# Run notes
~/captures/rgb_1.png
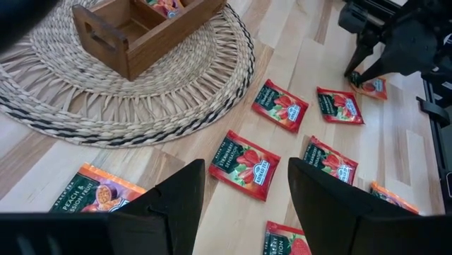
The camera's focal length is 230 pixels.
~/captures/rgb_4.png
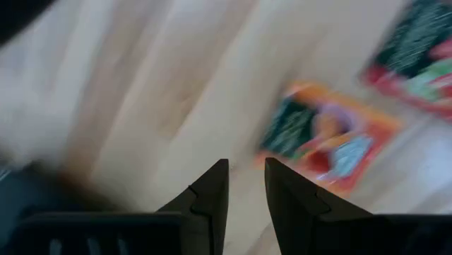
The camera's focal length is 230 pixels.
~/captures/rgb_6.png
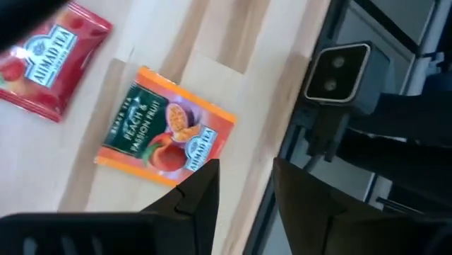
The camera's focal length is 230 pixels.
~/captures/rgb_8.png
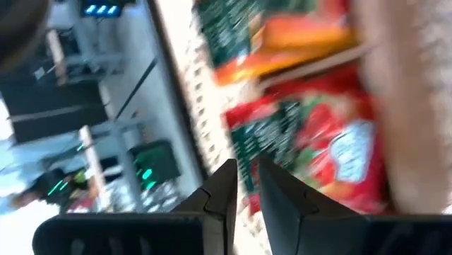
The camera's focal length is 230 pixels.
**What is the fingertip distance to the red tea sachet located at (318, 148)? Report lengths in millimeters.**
The gap is 39 mm.

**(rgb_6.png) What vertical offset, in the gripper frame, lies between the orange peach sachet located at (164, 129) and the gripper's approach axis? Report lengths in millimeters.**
Roughly 3 mm up.

